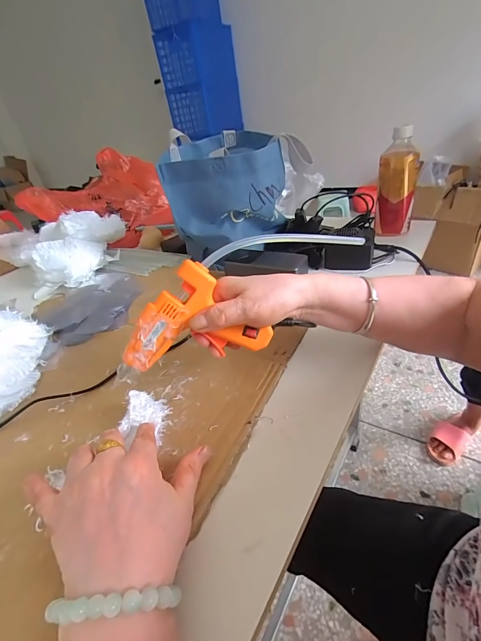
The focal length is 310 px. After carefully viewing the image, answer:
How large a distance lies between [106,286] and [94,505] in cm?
44.8

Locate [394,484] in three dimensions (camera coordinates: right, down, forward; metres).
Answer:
(0.491, 0.526, 1.002)

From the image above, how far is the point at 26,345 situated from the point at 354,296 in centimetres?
43.2

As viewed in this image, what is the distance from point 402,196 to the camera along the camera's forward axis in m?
0.574

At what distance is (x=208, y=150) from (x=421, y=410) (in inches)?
46.45

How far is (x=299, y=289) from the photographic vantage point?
0.298 metres

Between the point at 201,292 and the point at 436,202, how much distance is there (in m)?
2.269

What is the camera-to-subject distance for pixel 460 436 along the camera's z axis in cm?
103.2

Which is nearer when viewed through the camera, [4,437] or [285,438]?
[285,438]

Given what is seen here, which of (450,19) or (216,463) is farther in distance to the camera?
(450,19)

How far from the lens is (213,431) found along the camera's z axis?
0.308 meters

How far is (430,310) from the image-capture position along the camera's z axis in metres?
0.318

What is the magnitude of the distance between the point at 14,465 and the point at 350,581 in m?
0.401

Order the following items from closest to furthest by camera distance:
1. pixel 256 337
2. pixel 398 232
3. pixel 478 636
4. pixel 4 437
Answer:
pixel 478 636 < pixel 256 337 < pixel 4 437 < pixel 398 232

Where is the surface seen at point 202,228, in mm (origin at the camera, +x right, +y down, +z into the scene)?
(-68, -164, 560)

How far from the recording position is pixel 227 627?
19.5cm

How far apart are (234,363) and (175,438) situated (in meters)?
0.113

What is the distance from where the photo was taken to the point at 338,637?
0.742m

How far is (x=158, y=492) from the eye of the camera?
22.5 centimetres

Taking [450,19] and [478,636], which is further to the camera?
[450,19]

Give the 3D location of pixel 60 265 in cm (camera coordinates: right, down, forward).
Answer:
(-36.8, -11.3, 63.9)

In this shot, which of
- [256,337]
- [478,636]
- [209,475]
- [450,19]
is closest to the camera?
[478,636]

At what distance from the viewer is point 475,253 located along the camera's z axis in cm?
184.5
